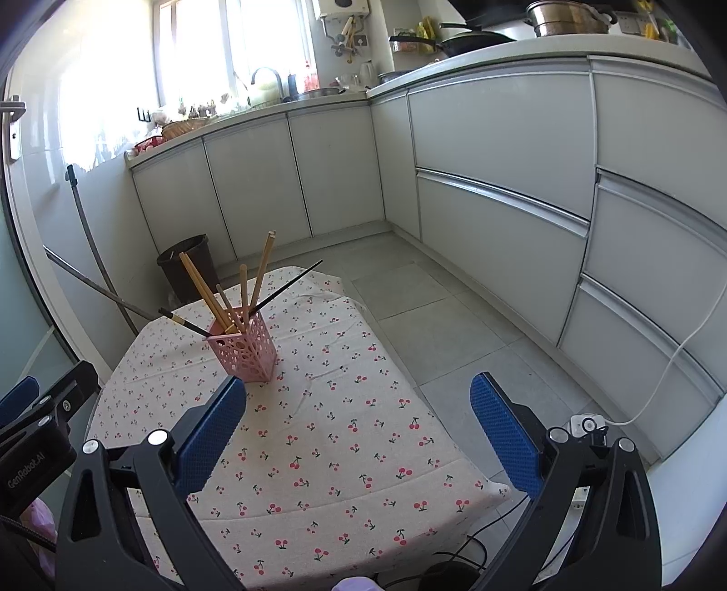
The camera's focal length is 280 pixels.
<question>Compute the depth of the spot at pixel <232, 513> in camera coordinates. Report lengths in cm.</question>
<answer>23 cm</answer>
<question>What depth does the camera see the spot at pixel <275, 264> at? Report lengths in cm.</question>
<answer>138 cm</answer>
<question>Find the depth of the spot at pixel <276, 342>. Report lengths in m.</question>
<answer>0.48 m</answer>
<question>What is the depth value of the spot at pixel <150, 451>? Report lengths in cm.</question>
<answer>5 cm</answer>
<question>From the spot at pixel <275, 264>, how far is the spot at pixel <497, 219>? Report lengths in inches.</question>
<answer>42 in</answer>
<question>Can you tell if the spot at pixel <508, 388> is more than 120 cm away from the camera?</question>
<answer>No</answer>
